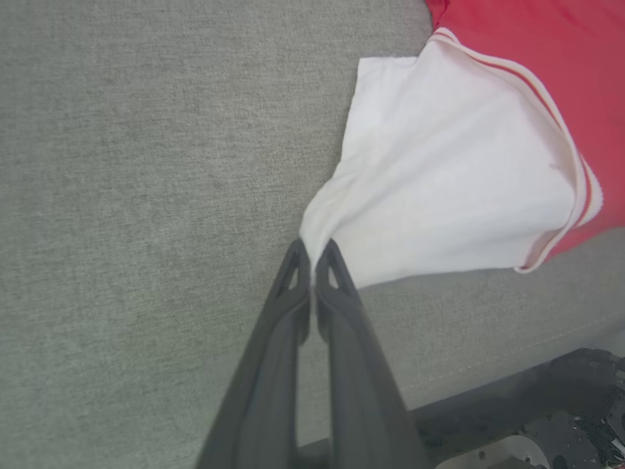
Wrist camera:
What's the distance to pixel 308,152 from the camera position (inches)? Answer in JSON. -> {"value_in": 6.4}
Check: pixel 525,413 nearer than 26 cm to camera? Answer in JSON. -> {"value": false}
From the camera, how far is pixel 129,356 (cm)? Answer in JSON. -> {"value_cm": 13.8}
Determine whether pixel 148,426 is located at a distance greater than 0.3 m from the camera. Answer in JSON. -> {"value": false}
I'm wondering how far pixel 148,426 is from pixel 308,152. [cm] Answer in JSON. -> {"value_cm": 14.4}
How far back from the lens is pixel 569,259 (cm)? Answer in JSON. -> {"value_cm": 19.3}
